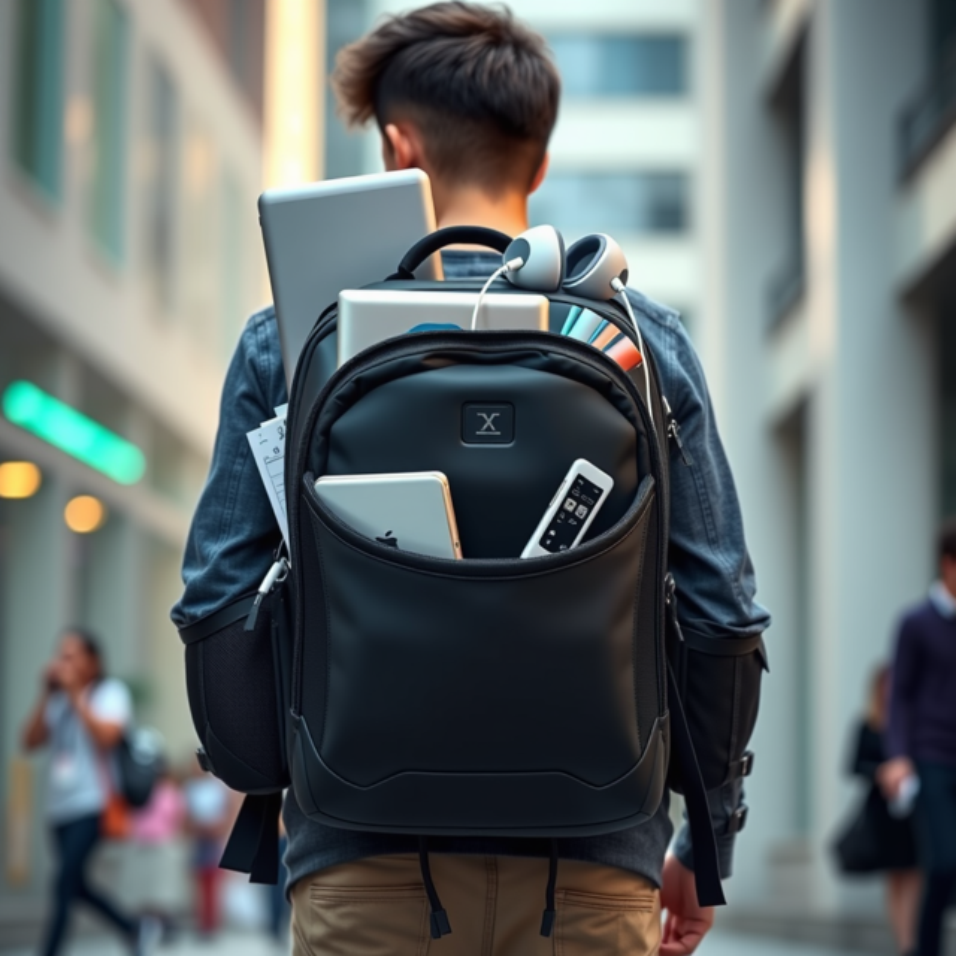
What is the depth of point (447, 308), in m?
2.201
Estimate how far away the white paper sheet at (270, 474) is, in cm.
237.5
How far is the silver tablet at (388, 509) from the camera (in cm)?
209.8
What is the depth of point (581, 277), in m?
2.273
